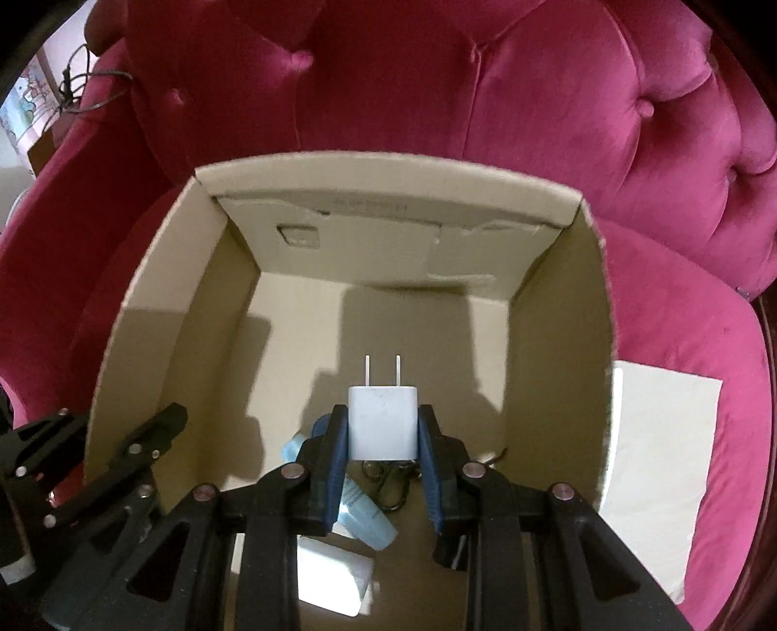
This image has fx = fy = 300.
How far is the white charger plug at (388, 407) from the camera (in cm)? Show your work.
Actual size ≈ 2.7 cm
Edges: (348, 408), (417, 407)
Size in the image = √((417 - 348)² + (408 - 407)²) = 69 px
Distance from the camera = focal length · actual size / size in the image = 300 · 2.7 / 69 = 11.7 cm
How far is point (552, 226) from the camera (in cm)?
12.9
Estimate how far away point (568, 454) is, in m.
0.098
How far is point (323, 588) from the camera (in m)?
0.130
